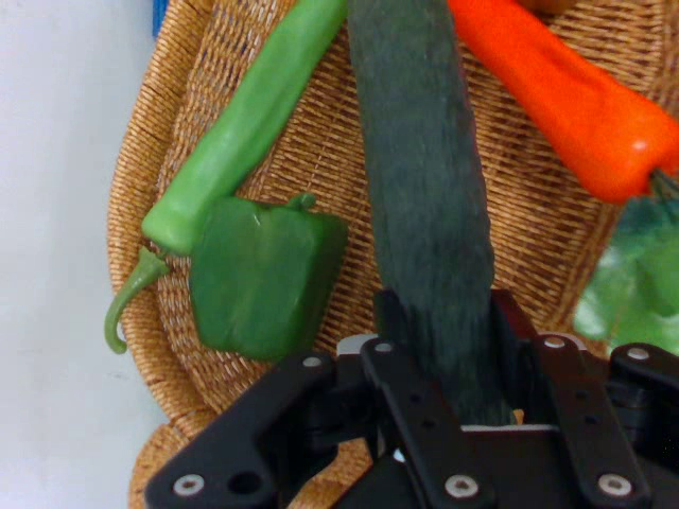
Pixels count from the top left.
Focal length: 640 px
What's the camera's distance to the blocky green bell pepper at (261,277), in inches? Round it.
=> 12 inches
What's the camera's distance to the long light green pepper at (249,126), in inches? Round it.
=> 13 inches
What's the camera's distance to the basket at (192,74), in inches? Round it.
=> 13 inches
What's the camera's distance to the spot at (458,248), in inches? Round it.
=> 7 inches
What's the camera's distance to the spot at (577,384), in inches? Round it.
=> 5 inches
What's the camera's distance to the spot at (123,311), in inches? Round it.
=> 12 inches
